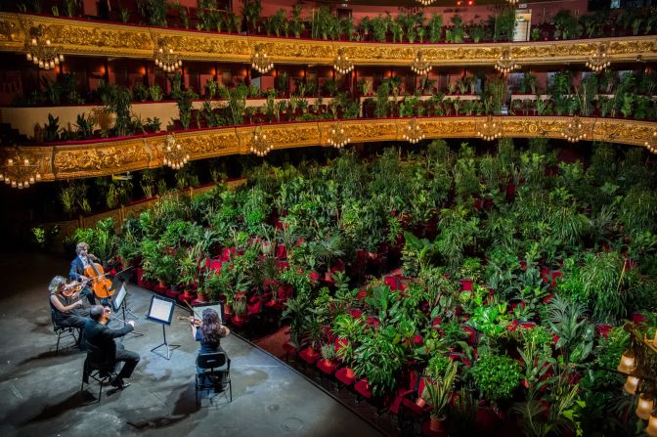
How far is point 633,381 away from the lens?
410cm

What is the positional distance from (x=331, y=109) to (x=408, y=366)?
626 inches

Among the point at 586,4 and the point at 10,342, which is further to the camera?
the point at 586,4

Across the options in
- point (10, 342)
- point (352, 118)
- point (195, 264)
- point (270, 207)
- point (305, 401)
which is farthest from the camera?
point (352, 118)

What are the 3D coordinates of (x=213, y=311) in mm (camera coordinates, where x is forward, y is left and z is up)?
(6996, 1636, -1322)

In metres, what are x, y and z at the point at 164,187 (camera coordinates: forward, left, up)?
(16.42, 5.47, 1.05)

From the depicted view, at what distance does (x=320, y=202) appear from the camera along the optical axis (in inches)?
553

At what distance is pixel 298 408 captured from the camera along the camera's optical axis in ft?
22.6

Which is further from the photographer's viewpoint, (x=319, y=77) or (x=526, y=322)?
(x=319, y=77)

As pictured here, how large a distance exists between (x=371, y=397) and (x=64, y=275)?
808 cm

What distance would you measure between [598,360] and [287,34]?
17338mm

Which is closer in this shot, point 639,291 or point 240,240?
point 639,291

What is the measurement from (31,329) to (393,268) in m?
8.18

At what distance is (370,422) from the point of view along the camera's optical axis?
21.5 feet

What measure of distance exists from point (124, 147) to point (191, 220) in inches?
116

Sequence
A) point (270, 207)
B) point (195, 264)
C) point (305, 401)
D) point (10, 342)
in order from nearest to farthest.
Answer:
point (305, 401) → point (10, 342) → point (195, 264) → point (270, 207)

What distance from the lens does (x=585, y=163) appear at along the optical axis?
22891mm

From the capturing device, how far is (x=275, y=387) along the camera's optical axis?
24.0 feet

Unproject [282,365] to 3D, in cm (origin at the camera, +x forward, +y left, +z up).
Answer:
(789, 75, -235)

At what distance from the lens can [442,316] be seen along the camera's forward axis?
336 inches

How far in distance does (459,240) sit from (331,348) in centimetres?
468

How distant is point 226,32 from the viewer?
18.0m

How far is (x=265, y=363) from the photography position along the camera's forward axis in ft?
26.1
